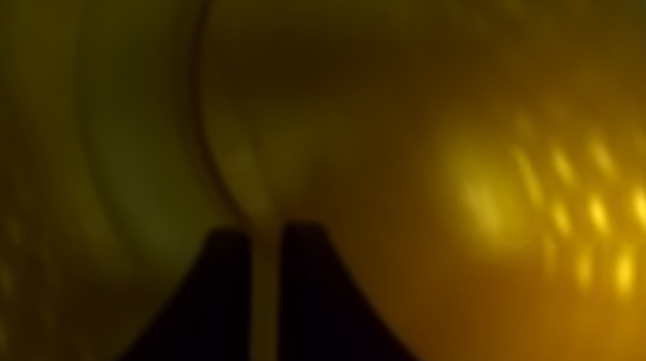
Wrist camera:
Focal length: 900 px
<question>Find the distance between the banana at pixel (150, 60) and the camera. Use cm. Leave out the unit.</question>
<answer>26.8</answer>
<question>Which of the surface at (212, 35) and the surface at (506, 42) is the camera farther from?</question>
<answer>surface at (212, 35)</answer>
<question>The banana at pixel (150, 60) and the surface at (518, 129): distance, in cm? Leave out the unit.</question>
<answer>11.2</answer>
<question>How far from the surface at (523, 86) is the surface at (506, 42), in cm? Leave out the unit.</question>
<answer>1.2</answer>
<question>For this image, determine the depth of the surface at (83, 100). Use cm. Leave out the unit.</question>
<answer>26.9</answer>
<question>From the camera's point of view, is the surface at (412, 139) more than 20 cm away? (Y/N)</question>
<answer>Y.</answer>
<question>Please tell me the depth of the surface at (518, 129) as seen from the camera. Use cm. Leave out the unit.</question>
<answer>24.3</answer>
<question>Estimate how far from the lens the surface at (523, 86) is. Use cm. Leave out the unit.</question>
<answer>23.1</answer>
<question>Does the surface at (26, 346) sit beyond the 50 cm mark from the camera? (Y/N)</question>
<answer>N.</answer>
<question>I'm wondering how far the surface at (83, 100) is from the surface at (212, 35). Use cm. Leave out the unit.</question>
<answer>4.5</answer>
